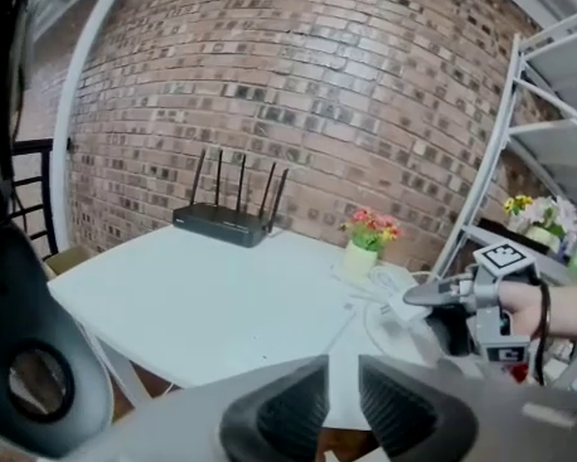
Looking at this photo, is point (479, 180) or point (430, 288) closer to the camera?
point (430, 288)

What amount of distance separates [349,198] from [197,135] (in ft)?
2.085

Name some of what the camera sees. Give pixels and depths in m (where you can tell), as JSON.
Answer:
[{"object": "white worktop", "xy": [216, 310], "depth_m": 0.272}, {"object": "brick wall", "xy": [304, 83]}, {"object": "black router", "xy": [223, 222], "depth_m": 0.519}, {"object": "white charger", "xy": [406, 310], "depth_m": 0.228}]

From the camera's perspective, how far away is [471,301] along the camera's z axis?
0.504 ft

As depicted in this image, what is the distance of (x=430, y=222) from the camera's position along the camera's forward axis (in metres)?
0.595

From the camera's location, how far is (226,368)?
0.602 ft

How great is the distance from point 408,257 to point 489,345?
0.603 m

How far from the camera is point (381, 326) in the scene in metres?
0.300

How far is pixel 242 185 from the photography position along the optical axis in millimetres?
730

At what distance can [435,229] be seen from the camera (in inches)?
23.41

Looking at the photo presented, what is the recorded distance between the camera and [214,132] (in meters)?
0.704

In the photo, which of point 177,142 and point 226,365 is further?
point 177,142

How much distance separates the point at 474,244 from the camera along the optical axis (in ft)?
1.755

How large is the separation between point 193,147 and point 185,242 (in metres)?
0.468

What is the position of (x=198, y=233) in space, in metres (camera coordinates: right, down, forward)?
(-0.246, 0.002, 0.518)

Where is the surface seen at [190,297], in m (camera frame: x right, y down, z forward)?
(-0.159, 0.100, 0.284)

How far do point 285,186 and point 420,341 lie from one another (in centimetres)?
62.5

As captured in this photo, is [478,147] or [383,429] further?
[478,147]
